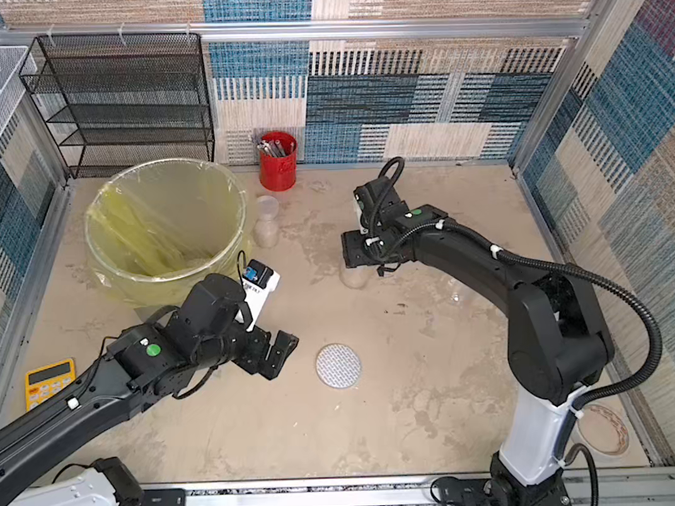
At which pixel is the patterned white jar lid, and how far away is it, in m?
(338, 365), 0.893 m
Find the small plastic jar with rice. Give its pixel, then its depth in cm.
(265, 232), 104.2 cm
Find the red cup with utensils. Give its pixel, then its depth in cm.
(277, 150), 105.8 cm
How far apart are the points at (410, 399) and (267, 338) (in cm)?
37.1
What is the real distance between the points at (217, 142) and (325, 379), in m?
0.625
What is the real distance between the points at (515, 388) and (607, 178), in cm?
45.5
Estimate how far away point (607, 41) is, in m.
0.938
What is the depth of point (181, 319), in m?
0.573
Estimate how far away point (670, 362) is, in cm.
81.4
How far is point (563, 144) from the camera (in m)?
1.090
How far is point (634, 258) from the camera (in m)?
0.885
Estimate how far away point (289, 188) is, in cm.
118.9
